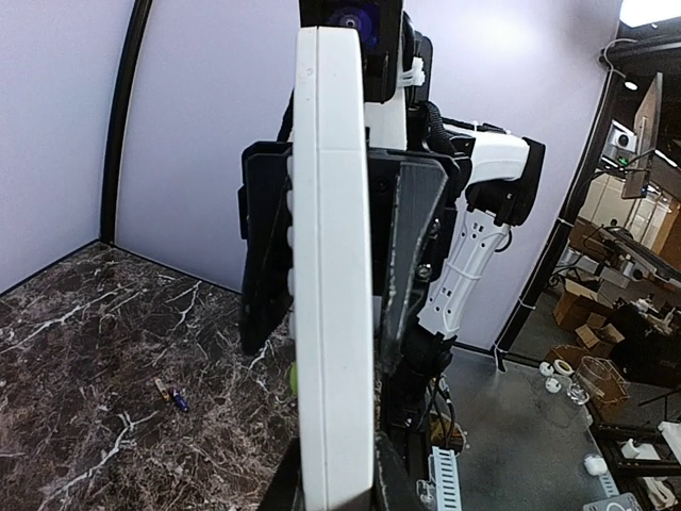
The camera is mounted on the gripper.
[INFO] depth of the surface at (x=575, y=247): 686 millimetres
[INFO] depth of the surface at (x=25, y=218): 530 millimetres
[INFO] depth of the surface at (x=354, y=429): 61 millimetres
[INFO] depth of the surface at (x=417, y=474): 448 millimetres
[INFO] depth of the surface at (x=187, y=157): 750 millimetres
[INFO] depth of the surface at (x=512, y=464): 490 millimetres
